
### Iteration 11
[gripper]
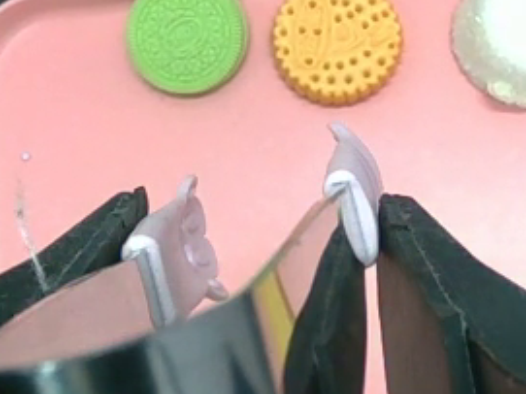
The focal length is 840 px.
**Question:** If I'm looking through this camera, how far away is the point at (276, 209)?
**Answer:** 31cm

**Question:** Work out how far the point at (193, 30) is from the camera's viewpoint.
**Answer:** 31cm

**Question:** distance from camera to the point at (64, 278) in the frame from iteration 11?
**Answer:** 10cm


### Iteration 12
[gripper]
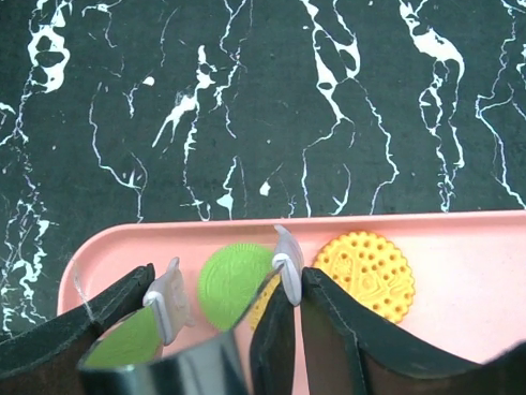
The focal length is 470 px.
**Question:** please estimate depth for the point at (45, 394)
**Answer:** 6cm

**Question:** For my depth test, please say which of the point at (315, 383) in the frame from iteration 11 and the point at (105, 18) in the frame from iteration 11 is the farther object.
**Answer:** the point at (105, 18) in the frame from iteration 11

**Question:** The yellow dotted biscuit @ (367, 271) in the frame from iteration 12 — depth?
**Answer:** 21cm

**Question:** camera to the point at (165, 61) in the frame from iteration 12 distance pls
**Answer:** 26cm

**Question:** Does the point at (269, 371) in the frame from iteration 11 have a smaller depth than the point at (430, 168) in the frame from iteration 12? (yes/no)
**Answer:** yes

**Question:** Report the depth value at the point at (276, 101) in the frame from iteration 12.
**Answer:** 25cm

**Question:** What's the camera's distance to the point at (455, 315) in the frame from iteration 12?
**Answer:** 22cm

